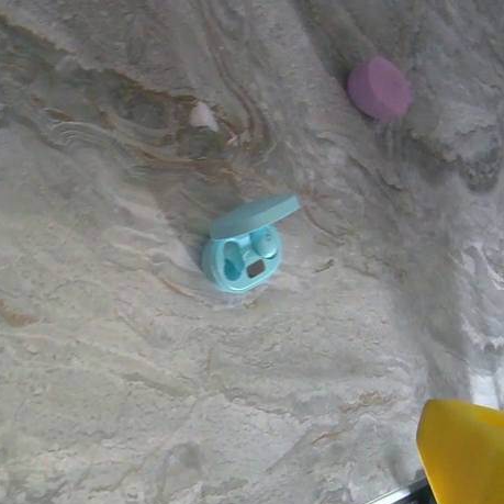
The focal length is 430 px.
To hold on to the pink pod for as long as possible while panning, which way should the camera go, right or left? right
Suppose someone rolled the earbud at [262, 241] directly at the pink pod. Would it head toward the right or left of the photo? right
